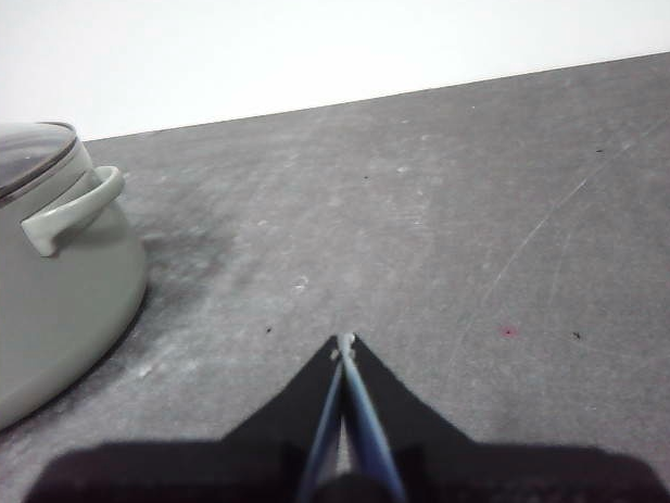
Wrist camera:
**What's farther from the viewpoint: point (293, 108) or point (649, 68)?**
point (293, 108)

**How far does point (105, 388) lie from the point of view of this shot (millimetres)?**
330 millimetres

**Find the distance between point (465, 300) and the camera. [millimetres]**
322 millimetres

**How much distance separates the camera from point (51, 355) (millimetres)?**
300 millimetres

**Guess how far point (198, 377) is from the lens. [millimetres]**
319 millimetres

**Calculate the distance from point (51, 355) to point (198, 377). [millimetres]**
87 millimetres

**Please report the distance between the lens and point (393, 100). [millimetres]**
726 millimetres

